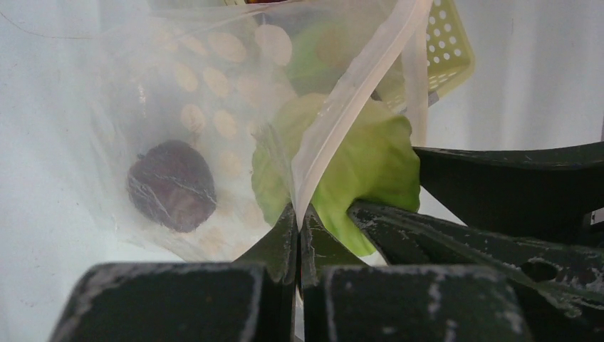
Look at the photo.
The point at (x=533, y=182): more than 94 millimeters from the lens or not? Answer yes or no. yes
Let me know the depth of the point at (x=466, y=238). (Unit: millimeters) 110 millimeters
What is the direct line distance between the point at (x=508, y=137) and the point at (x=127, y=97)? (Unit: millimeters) 533 millimeters
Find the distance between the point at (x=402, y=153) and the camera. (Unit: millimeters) 159 millimeters
